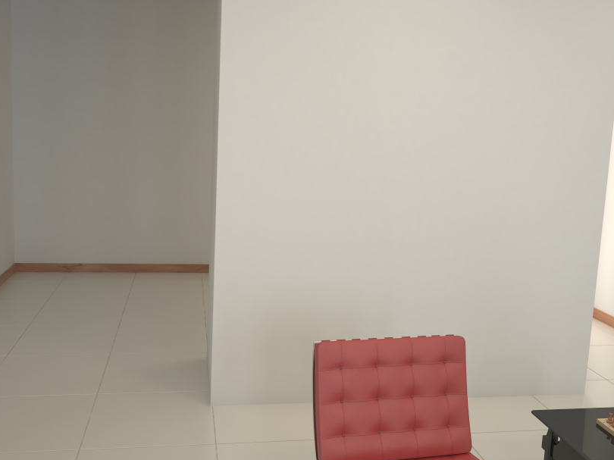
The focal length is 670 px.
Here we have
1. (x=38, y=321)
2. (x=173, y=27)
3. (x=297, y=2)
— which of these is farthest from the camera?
(x=173, y=27)

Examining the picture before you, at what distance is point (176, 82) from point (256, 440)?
4.44m

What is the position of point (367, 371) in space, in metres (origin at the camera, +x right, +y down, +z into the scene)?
(0.26, 0.61, 2.89)

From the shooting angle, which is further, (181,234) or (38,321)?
(181,234)

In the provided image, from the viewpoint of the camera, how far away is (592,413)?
323 cm

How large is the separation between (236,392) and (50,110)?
417cm

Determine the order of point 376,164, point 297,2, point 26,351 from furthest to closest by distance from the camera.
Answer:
1. point 26,351
2. point 376,164
3. point 297,2

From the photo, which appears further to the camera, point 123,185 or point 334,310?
point 123,185

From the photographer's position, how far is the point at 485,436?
12.7ft

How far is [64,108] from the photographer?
6.89 metres

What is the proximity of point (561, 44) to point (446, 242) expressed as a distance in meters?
1.41

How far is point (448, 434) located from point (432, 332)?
1.35 meters

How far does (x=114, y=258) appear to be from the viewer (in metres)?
7.25

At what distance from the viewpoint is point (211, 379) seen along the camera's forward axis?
4.07m

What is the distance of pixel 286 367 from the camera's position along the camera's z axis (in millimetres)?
4141

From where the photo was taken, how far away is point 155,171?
7165 mm

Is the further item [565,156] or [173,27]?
[173,27]

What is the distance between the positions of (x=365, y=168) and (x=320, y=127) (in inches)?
14.6

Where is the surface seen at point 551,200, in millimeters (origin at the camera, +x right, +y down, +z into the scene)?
(1555, -189, 4256)

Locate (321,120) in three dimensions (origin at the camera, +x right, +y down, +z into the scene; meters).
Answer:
(0.08, -0.64, 3.91)

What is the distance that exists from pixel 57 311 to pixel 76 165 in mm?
1853

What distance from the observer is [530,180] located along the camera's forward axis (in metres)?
4.21

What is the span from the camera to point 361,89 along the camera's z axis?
12.9 feet
